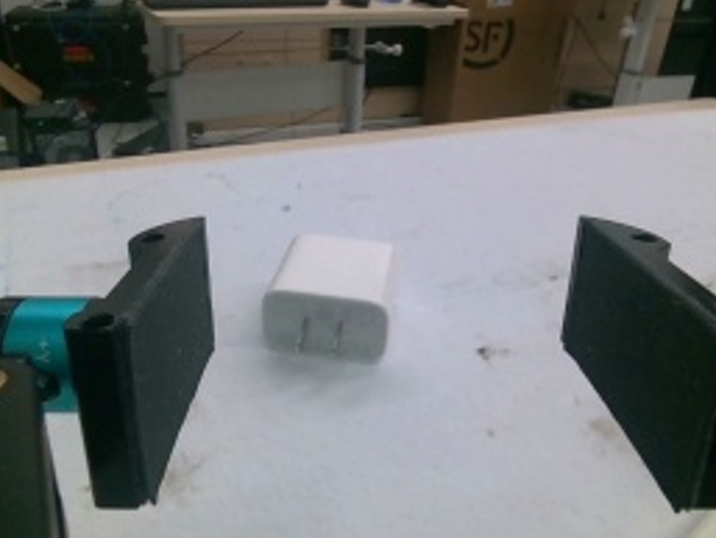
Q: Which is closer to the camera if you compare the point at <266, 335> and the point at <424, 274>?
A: The point at <266, 335> is in front.
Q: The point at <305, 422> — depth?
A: Looks like 0.204 m.
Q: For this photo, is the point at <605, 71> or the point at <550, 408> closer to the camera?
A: Looks like the point at <550, 408>.
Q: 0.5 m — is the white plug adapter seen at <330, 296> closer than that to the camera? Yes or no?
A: Yes
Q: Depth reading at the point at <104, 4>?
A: The depth is 2.679 m.
